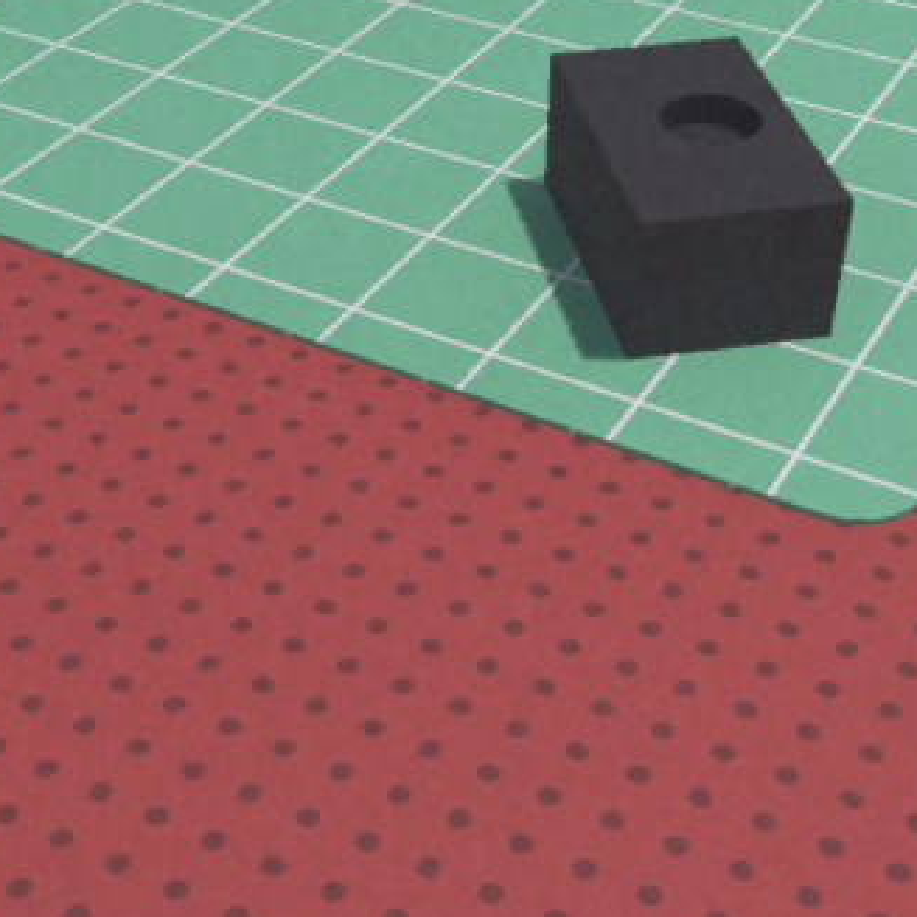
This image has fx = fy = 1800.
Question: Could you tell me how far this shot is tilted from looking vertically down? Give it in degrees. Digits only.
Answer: 51

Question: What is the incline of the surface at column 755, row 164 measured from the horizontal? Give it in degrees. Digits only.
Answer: 0

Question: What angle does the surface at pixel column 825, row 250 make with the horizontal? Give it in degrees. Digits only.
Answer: 90

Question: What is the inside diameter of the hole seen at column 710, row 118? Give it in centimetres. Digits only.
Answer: 2

